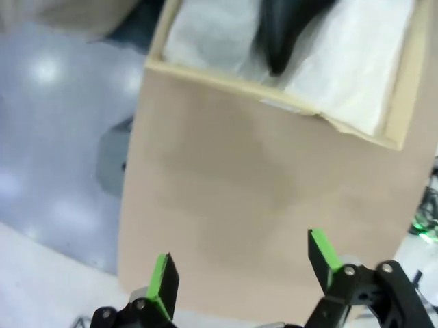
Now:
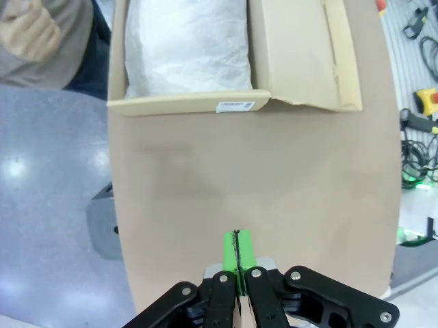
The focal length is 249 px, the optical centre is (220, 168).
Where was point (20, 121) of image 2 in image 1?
[60, 33]
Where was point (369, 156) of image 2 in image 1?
[388, 194]
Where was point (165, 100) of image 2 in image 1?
[208, 79]
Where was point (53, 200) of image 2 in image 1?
[71, 117]
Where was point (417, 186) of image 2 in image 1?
[421, 235]
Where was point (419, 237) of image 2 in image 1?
hidden
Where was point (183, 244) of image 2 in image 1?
[182, 215]
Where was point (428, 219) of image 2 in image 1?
[418, 271]
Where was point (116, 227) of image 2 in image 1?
[124, 163]
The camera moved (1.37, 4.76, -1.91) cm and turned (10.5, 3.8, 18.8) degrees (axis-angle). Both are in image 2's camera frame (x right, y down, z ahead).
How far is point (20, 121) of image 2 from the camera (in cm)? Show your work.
Match in image 1: (60, 33)
Lens distortion: too large to triangulate
Estimated depth ≈ 121.0 cm
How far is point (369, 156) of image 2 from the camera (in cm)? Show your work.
Match in image 1: (388, 194)
Lens distortion: too large to triangulate
Estimated depth ≈ 45.5 cm
